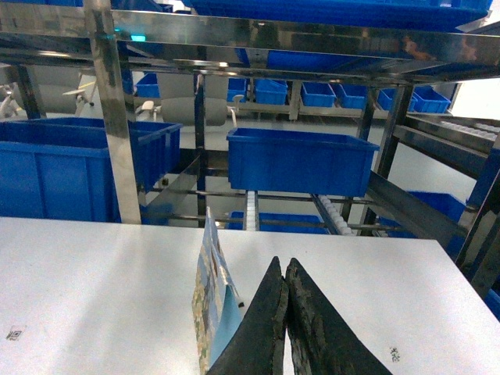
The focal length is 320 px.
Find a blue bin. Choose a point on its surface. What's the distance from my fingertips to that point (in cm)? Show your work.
Where the fingertips would meet: pixel (283, 265), depth ≈ 10.1 cm
Blue bin: pixel (273, 160), depth ≈ 97.1 cm
Ahead = object depth - fingertip depth = 97.1 - 10.1 = 87.0 cm
Right of the fingertips ≈ 4.7 cm
Down from the fingertips ≈ -12.8 cm
Total distance = √(ahead² + right² + down²) = √(87.0² + 4.7² + (-12.8)²) = 88.1 cm
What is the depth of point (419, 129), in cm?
105.0
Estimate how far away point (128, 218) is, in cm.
57.8
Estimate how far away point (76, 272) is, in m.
0.473
